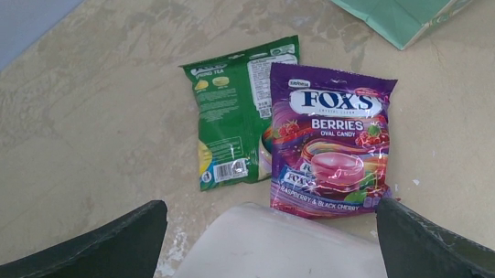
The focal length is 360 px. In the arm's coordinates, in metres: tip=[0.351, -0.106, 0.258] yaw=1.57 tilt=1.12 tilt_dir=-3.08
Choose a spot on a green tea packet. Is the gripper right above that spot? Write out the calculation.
Green tea packet: at (235, 121)
Going straight down, the gripper lands at: (287, 219)
Gap right in the image ≈ -0.073 m
Gap up in the image ≈ 0.118 m
Image right, in the arm's axes = (cos(yaw), sin(yaw)) = (cos(1.57), sin(1.57)) = (0.001, 1.000)
Image up, in the arm's axes = (-sin(yaw), cos(yaw)) = (-1.000, 0.001)
Move = gap right × image right + gap up × image up = -0.073 × (0.001, 1.000) + 0.118 × (-1.000, 0.001) = (-0.118, -0.073) m
New position = tip + move = (0.351, -0.106) + (-0.118, -0.073) = (0.233, -0.179) m
Distance to move = √((-0.118)² + (-0.073)²) = 0.139 m
Lined up (within 0.02 m)? 0.139 ≥ 0.02, so no
